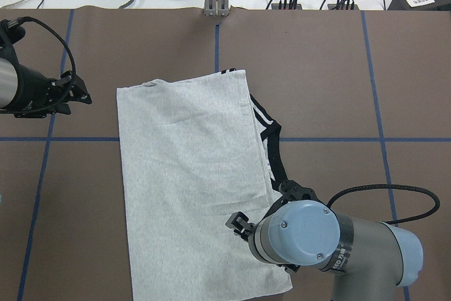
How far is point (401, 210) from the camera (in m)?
0.84
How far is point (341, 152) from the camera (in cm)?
89.3
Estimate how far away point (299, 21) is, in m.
1.03
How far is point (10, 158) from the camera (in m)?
0.87
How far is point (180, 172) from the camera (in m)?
0.86
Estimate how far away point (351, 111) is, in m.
0.93
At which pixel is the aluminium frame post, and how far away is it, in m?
(215, 4), 0.993 m
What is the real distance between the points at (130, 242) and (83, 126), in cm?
31.6
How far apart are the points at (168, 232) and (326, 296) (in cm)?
35.9
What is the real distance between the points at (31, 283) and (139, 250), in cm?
22.9
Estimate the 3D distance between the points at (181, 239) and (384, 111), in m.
0.59
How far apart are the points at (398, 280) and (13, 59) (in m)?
0.62
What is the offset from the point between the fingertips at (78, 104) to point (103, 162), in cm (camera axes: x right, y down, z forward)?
0.6, 10.7, 13.2
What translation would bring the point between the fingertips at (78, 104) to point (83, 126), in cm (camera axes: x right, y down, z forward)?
-5.3, 1.9, 16.1
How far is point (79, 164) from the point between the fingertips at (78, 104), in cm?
17.5
